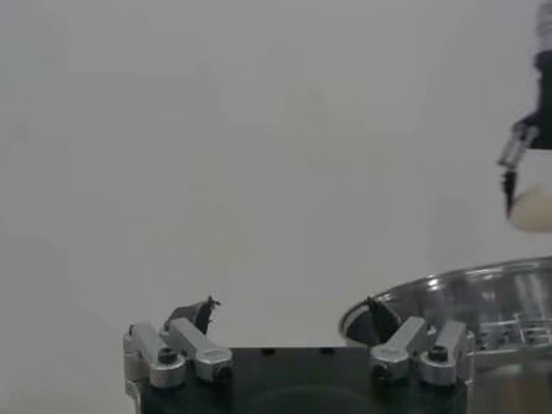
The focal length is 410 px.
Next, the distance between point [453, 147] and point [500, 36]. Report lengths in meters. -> 0.196 m.
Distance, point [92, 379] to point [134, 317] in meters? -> 0.133 m.
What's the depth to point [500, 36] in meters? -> 0.677 m.
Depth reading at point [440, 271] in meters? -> 0.689 m.
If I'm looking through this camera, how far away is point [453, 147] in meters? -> 0.682 m.
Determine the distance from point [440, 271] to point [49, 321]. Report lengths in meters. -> 0.666 m.
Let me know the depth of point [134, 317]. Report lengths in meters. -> 0.685 m.
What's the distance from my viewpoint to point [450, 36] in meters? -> 0.672 m.
